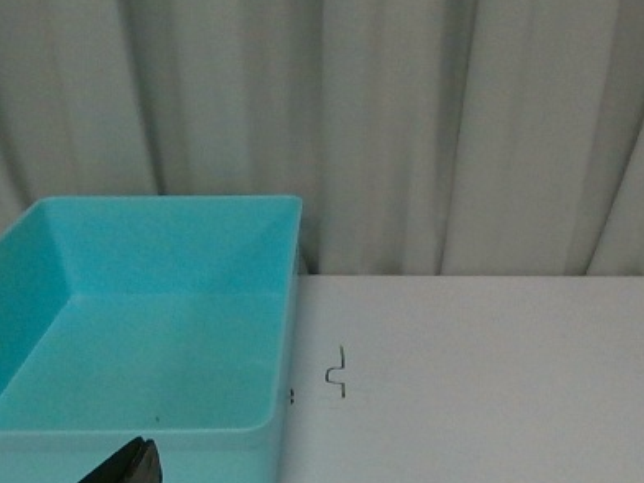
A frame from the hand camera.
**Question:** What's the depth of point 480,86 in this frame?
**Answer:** around 55.7 centimetres

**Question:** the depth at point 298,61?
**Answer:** around 56.8 centimetres

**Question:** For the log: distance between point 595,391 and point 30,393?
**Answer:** around 44.7 centimetres

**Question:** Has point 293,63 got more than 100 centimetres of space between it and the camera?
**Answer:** no

